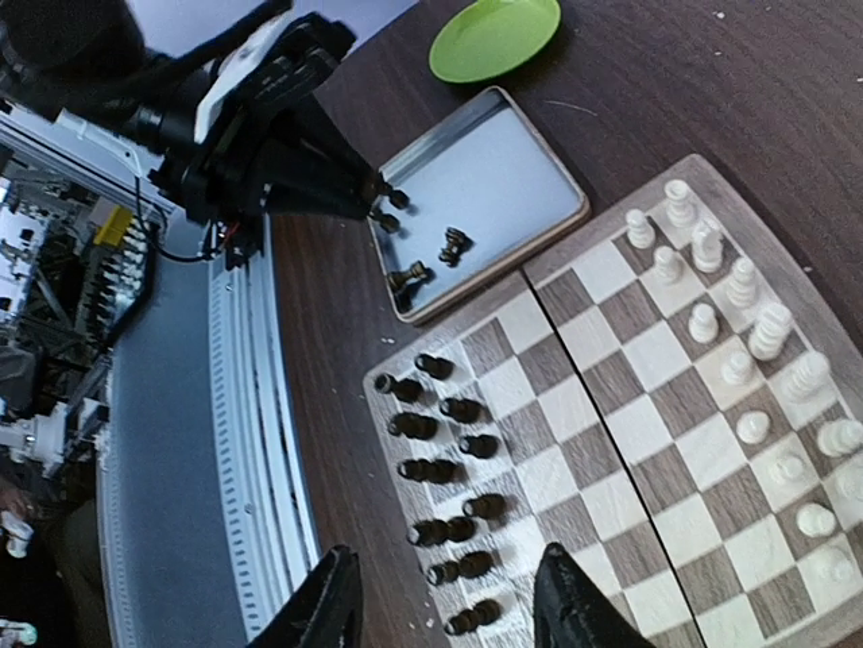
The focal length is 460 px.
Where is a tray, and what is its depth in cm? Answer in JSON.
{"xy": [483, 176], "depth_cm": 37.1}
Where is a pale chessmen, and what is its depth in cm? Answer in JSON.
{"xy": [774, 323], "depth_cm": 16.2}
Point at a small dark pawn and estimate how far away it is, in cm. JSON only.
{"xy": [463, 411], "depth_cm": 27.2}
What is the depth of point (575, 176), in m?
0.325
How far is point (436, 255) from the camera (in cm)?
37.1
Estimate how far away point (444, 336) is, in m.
0.312
